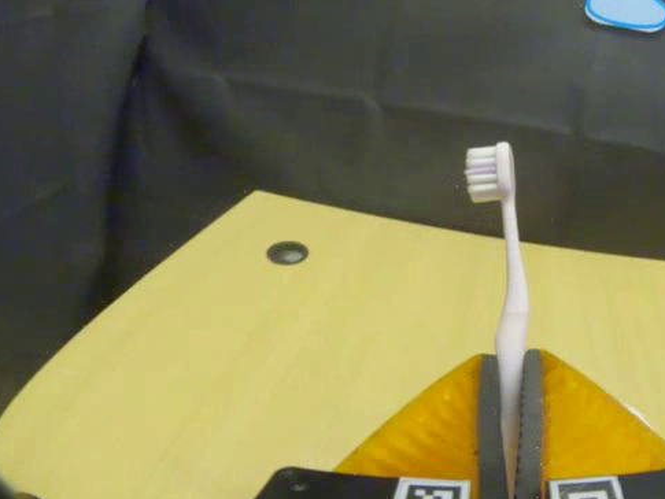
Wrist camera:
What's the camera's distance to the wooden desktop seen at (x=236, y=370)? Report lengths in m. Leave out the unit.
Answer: 0.432
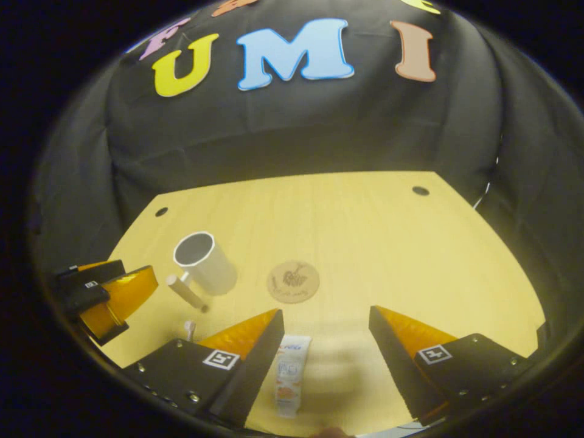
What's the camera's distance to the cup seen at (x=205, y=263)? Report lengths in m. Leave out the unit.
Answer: 0.256
